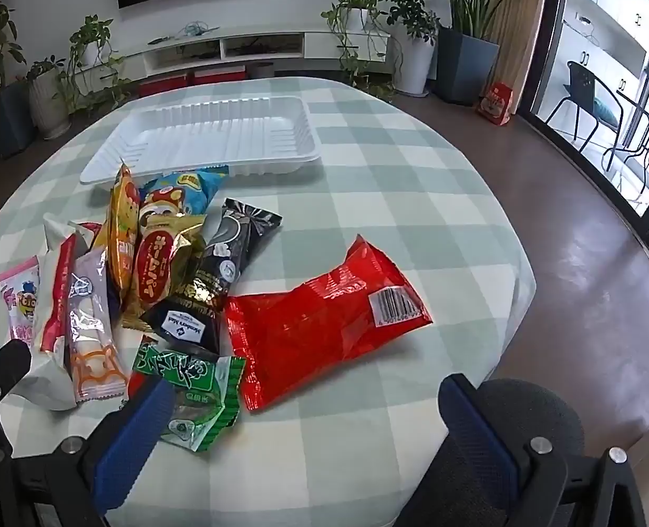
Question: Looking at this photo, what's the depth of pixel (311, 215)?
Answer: 29.2 cm

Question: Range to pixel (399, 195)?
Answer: 32.4 cm

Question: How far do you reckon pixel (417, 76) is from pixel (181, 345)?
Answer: 220.3 cm

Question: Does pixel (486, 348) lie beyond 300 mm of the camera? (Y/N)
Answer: N

